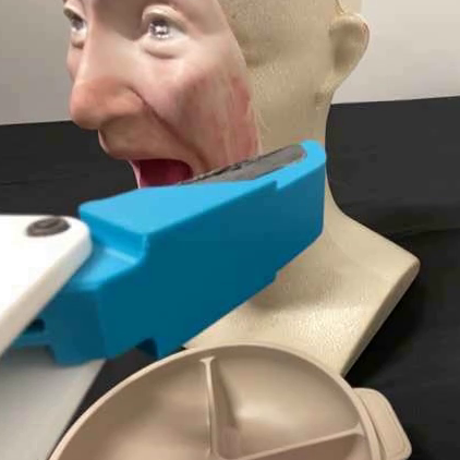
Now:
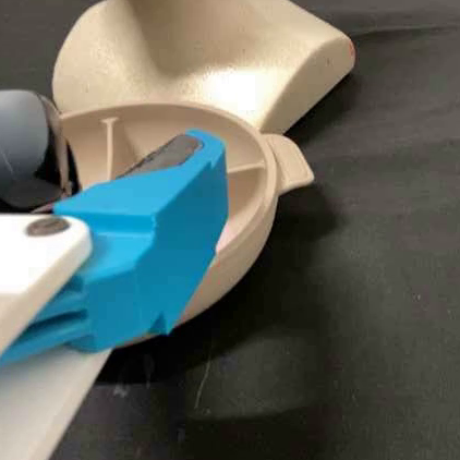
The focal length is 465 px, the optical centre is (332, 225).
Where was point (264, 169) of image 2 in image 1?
[362, 437]
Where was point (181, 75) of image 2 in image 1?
[272, 311]
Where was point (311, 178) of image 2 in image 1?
[409, 449]
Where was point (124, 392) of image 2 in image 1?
out of view
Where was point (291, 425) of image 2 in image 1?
out of view
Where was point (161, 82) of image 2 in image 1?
[251, 314]
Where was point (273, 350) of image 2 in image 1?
out of view
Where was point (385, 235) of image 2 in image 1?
out of view
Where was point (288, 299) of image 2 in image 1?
out of view
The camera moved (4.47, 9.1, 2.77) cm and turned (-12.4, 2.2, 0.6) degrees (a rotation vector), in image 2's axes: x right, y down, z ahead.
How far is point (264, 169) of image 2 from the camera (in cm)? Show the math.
Same point in image 1: (362, 437)
Lens distortion: small
With the camera's turn undone = (362, 437) rotated by (12.4, -2.2, -0.6) degrees = (344, 324)
Parallax in y = 324 - 169 = 155 px
Pixels from centre = 324 - 225 = 99 px
Depth = (focal length * move down - pixels from centre * move ahead) / parallax = (465 * 9.1 - 99 * 2.77) / 155 = (4231.5 - 274.23) / 155 = 3957.27 / 155 = 25.5 cm
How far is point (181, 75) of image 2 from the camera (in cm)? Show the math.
Same point in image 1: (272, 311)
Lens distortion: small
With the camera's turn undone = (272, 311) rotated by (12.4, -2.2, -0.6) degrees = (255, 210)
Parallax in y = 210 - 75 = 135 px
Pixels from centre = 210 - 225 = -15 px
Depth = (focal length * move down - pixels from centre * move ahead) / parallax = (465 * 9.1 - (-15) * 2.77) / 135 = (4231.5 - (-41.55)) / 135 = 4273.05 / 135 = 31.7 cm
